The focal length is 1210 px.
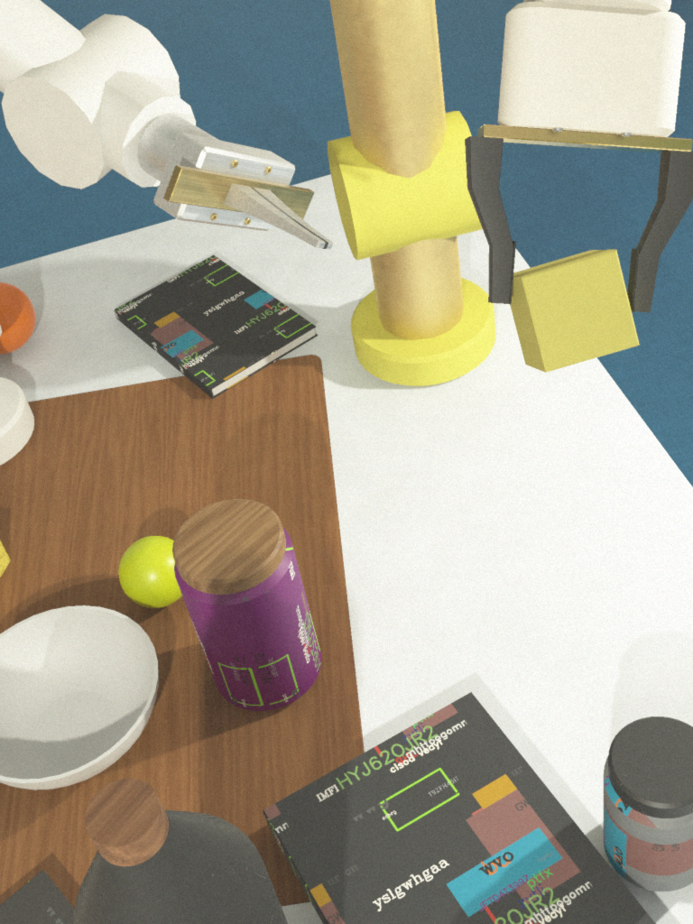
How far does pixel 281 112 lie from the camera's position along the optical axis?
331.9 cm

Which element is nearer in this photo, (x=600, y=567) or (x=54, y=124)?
(x=54, y=124)

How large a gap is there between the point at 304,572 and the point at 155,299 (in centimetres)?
41.4

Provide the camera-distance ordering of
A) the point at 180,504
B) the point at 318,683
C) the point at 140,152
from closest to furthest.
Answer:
the point at 140,152
the point at 318,683
the point at 180,504

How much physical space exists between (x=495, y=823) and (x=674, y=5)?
318.3 centimetres

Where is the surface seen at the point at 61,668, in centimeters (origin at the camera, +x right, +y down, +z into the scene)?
(-21.6, 15.7, 92.0)

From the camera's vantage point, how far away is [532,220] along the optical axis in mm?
2776

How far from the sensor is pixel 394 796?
786mm

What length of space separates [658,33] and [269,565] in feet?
1.298

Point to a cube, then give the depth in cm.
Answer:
(572, 310), 59.4 cm

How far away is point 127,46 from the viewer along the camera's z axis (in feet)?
2.675

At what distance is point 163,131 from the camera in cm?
78.1

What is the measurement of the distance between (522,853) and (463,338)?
1.630 ft

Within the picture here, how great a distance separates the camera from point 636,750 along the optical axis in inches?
27.52

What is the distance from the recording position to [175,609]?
960 mm

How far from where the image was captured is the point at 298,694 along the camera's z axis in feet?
2.861

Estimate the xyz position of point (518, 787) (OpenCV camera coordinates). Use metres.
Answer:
(0.111, 0.209, 0.777)

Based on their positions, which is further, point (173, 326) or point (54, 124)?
point (173, 326)
